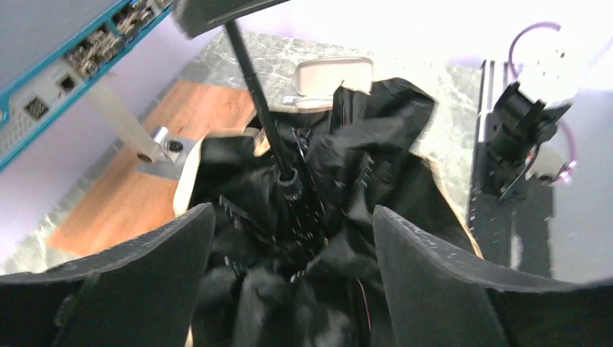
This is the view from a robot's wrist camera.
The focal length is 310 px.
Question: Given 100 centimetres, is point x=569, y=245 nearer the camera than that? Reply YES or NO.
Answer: YES.

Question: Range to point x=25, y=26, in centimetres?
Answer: Approximately 32 centimetres.

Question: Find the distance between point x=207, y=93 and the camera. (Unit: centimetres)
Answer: Depth: 73 centimetres.

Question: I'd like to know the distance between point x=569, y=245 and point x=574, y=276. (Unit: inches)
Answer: It's about 2 inches.

